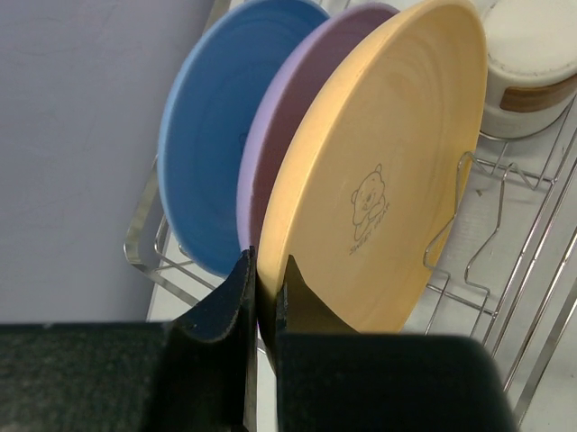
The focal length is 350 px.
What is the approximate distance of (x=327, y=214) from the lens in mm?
160

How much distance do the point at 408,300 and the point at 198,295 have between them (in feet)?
0.803

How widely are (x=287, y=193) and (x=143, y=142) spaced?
36.7 centimetres

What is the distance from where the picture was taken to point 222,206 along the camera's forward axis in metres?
0.242

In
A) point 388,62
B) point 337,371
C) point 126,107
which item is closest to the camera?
point 337,371

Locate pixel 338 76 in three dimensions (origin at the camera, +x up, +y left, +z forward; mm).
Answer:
(44, -16, 109)

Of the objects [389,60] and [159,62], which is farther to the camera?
[159,62]

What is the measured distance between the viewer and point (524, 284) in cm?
27.4

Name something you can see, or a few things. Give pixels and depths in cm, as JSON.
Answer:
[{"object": "round yellow-orange plate", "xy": [379, 162], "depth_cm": 18.0}, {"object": "round purple plate", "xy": [280, 135], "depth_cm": 15.8}]

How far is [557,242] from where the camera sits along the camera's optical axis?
0.898ft

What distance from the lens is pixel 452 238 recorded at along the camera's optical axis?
0.997 ft

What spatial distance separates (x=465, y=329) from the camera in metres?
0.291

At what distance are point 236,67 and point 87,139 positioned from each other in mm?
227

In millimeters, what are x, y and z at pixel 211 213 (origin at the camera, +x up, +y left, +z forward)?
(3, 50, 233)

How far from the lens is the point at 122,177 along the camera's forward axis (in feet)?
1.322

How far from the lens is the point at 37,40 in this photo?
301 millimetres

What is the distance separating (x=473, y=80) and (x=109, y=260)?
1.314ft

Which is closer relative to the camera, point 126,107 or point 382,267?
point 382,267
